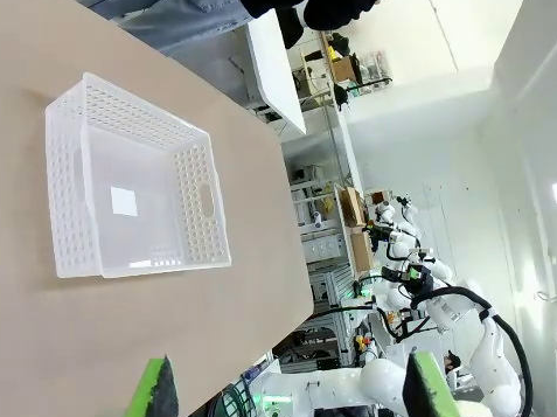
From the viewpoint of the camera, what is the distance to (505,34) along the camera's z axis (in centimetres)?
371.9

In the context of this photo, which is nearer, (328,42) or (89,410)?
(89,410)

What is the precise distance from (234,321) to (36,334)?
43.8 cm

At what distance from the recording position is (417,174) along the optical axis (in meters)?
4.66

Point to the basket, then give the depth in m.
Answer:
(130,194), 0.542 m

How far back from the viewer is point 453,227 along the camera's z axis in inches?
178.18

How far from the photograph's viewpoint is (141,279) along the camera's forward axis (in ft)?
1.72

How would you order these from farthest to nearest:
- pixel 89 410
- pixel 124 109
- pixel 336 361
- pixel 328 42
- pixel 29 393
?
pixel 328 42 > pixel 336 361 > pixel 124 109 > pixel 89 410 > pixel 29 393

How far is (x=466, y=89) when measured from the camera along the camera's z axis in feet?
13.30

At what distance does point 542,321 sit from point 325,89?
3429mm

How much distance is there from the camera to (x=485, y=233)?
4380mm

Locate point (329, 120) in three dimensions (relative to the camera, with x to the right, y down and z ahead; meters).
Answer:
(0.575, -0.988, 4.678)

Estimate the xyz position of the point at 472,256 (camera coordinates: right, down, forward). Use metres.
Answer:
(2.195, 0.521, 4.435)

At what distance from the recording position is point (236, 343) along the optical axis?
731 mm

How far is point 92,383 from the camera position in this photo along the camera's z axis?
0.39m

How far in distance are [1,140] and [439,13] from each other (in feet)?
15.12

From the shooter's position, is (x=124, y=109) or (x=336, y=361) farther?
(x=336, y=361)

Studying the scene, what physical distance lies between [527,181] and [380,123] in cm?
170.7
